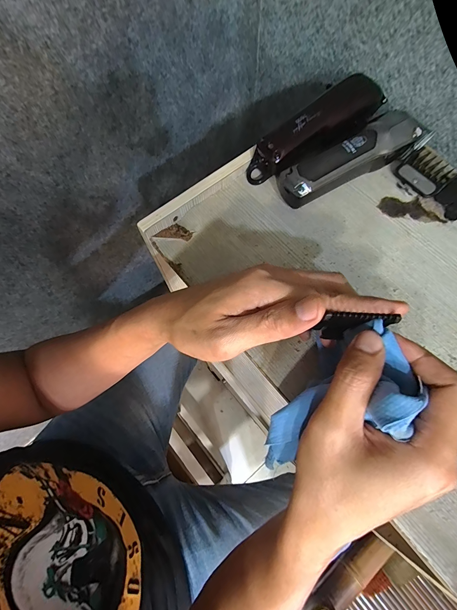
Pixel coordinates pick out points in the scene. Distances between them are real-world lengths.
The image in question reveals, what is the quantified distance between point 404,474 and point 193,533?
0.43m

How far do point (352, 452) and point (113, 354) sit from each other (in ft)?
0.72

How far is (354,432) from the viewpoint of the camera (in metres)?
0.17

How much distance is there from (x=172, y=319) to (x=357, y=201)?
23.4 centimetres

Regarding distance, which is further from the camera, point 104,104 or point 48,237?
point 48,237

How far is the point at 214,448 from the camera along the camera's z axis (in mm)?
1041

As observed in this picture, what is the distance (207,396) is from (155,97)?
92.6cm

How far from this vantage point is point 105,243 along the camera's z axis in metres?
0.60

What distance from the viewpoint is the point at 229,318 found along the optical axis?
0.20 meters

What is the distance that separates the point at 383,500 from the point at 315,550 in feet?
0.21

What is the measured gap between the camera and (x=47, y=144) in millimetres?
399

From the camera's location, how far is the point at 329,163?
28.6cm

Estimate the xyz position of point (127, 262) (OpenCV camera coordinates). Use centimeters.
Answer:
(-23.7, -9.8, 68.6)

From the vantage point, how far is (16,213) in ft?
1.44

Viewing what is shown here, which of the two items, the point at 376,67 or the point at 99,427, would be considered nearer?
the point at 376,67

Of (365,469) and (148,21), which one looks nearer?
(365,469)

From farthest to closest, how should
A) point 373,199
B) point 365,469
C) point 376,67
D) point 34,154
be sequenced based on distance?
1. point 34,154
2. point 376,67
3. point 373,199
4. point 365,469

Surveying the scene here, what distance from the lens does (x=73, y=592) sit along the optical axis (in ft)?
0.88

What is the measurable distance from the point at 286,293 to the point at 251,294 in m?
0.02

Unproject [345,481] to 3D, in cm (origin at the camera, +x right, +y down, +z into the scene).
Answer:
(6.7, 10.1, 16.5)

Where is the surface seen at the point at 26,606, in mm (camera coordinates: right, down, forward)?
(-157, 234, 219)

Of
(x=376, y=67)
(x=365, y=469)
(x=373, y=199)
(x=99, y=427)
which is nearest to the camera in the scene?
(x=365, y=469)

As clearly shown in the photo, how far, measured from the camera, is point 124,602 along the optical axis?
32.2 cm
